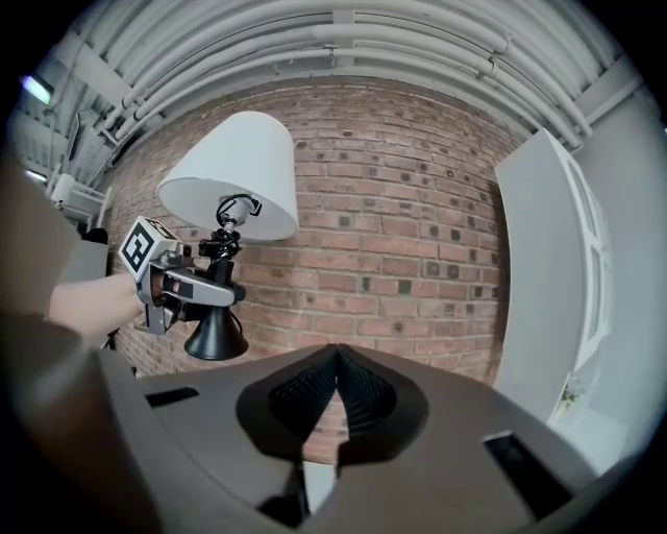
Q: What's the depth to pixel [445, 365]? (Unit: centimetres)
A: Depth: 41 centimetres.
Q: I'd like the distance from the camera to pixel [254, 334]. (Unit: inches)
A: 17 inches.
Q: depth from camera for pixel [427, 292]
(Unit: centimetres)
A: I'd estimate 43 centimetres.
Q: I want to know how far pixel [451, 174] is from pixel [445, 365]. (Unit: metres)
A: Roughly 0.68 metres in a straight line.
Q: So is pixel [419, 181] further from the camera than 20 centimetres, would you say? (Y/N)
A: Y
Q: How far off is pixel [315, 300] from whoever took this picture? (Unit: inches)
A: Depth: 17 inches.
